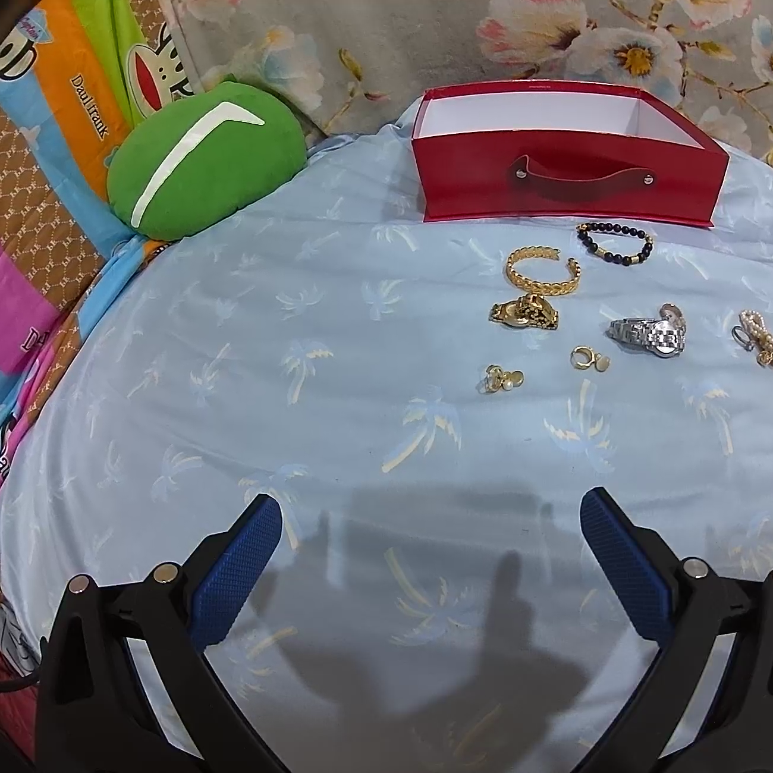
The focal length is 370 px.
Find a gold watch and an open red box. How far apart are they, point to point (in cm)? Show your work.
Gold watch: at (524, 313), depth: about 22.9 cm
Open red box: at (571, 185), depth: about 25.9 cm
Offset in the image plane: about 13.5 cm
Depth offset = 25.9 - 22.9 = 3.0 cm
Total distance = sqrt(offset in the image plane^2 + depth offset^2) = sqrt(13.5^2 + 3.0^2) = 13.8 cm
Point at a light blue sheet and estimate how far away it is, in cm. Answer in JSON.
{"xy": [368, 417], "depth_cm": 20.6}
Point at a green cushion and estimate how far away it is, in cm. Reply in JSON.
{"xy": [202, 161], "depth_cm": 41.1}
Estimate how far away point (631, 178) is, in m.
0.27
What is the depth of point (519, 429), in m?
0.19
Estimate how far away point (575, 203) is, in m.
0.30
